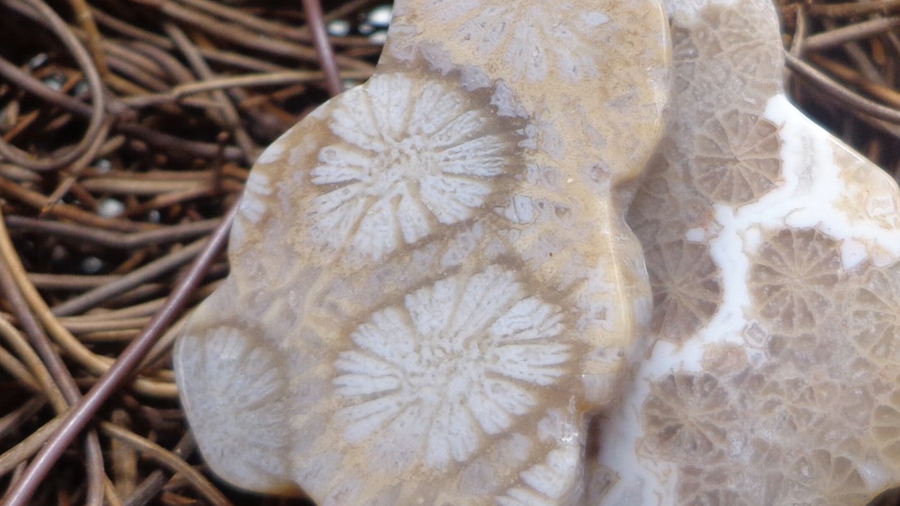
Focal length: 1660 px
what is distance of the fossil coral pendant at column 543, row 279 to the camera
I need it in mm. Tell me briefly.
Maybe 82 mm.

